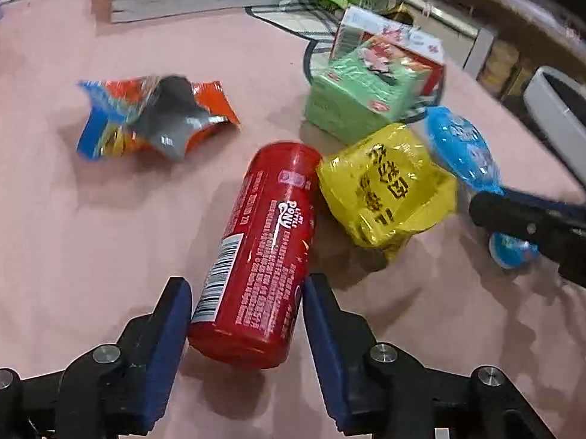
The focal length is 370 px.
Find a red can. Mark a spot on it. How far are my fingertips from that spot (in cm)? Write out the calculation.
Where the fingertips would meet: at (242, 288), depth ~ 13.1 cm
Red can: at (262, 254), depth ~ 11.3 cm
Ahead = object depth - fingertip depth = 11.3 - 13.1 = -1.8 cm
Right of the fingertips ~ 0.6 cm
Down from the fingertips ~ -1.6 cm
Straight-line distance = sqrt(ahead**2 + right**2 + down**2) = sqrt((-1.8)**2 + 0.6**2 + (-1.6)**2) = 2.5 cm
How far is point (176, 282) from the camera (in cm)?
11.1
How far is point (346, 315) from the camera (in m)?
0.09
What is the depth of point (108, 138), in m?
0.16
